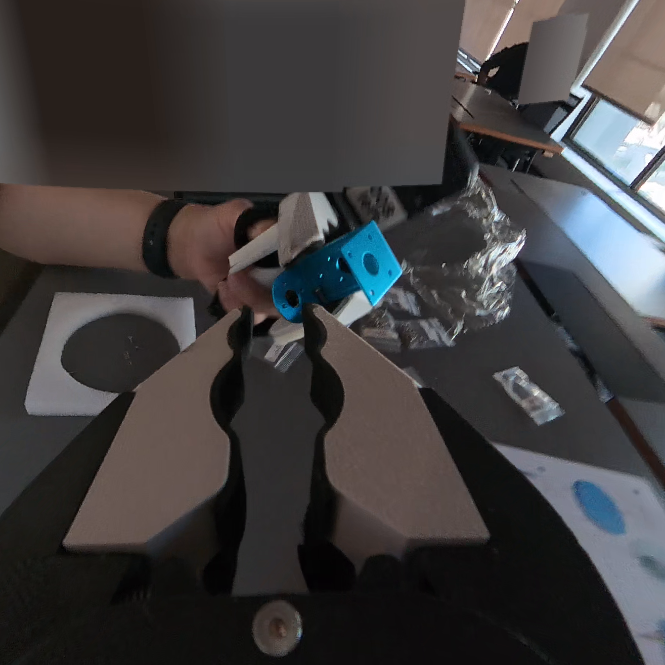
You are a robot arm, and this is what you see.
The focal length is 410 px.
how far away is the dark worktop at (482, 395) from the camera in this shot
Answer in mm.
416
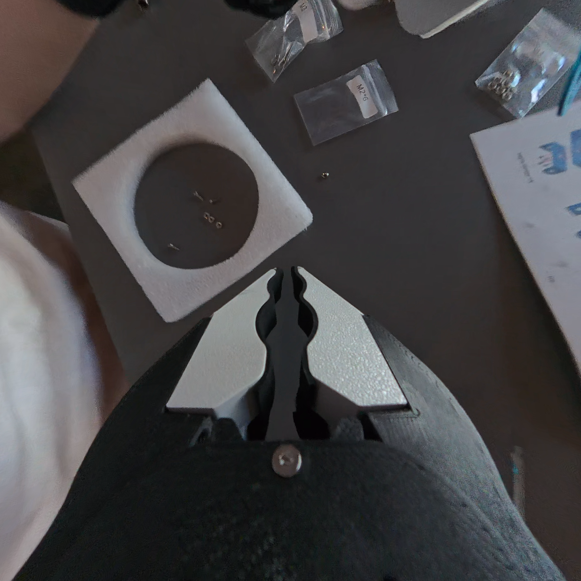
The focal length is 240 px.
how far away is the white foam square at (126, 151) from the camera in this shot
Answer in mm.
165
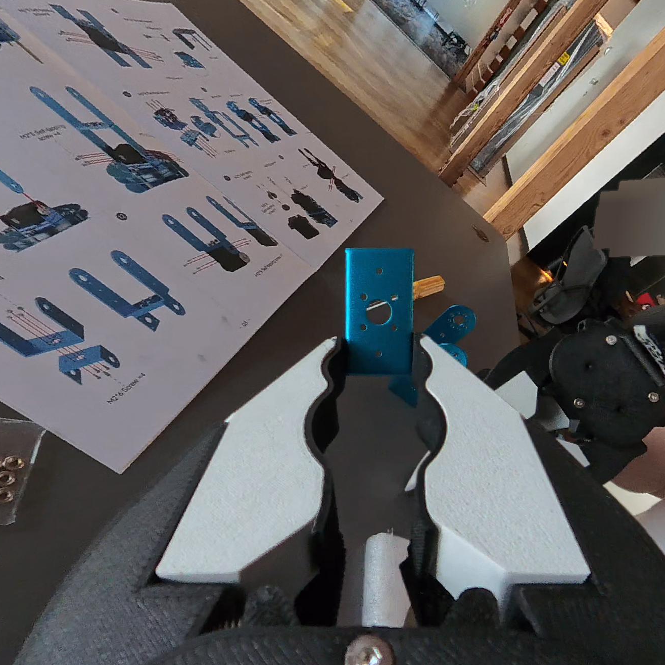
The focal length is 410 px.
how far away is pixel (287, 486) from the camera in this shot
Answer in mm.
77
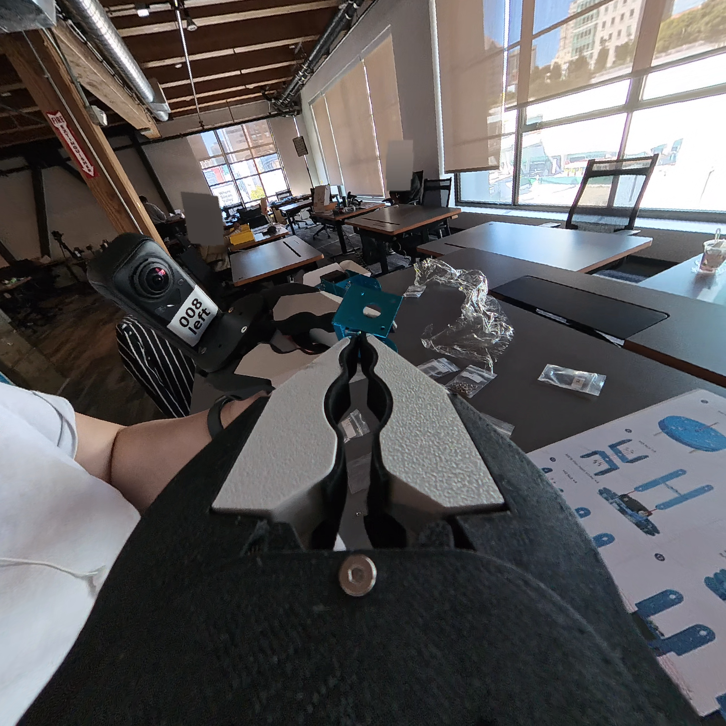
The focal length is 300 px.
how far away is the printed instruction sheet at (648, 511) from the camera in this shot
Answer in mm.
237
